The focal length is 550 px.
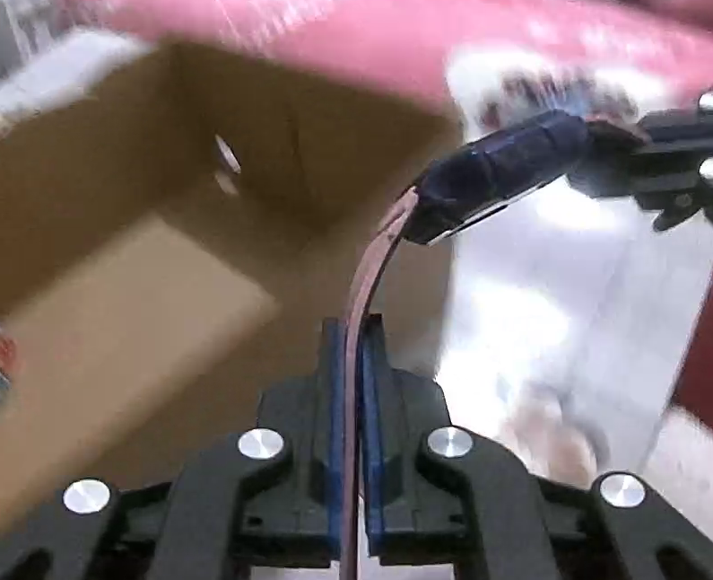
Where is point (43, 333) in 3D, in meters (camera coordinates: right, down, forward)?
(-0.187, 0.032, 0.295)

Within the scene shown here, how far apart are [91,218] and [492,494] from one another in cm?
33.0

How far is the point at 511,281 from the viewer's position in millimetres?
302

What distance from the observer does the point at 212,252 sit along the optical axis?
1.099 feet

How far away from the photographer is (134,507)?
0.07m

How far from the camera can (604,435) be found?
9.37 inches

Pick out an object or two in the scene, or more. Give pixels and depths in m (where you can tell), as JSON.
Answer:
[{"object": "pink strap", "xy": [369, 291]}, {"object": "watch", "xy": [508, 161]}, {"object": "open cardboard box", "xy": [56, 228], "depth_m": 0.313}]

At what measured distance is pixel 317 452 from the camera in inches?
3.37

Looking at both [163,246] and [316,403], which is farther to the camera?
[163,246]

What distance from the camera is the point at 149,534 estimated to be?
6.9cm

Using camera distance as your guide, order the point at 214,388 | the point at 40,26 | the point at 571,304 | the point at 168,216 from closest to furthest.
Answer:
the point at 214,388 < the point at 571,304 < the point at 168,216 < the point at 40,26

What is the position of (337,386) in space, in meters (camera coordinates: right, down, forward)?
(-0.003, 0.018, 0.101)

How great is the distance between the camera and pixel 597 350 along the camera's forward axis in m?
0.27

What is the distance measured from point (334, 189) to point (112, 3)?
589 millimetres

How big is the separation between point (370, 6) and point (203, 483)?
55.7 centimetres

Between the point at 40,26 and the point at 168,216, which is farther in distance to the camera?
the point at 40,26

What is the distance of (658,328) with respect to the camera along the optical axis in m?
0.27

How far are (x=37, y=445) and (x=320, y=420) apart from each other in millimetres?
229
